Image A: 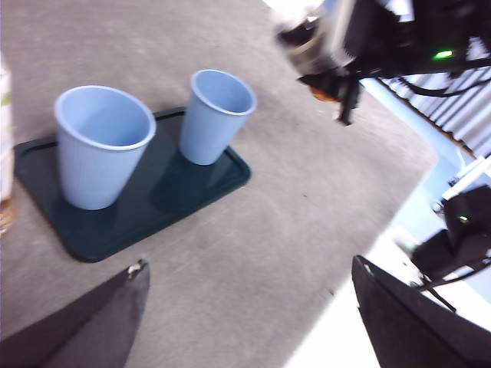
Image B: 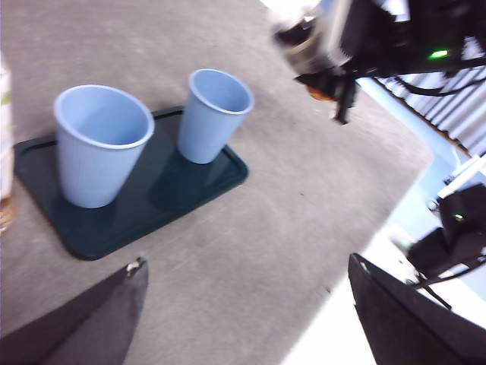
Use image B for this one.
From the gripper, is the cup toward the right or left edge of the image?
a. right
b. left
b.
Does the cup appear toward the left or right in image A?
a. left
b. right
a.
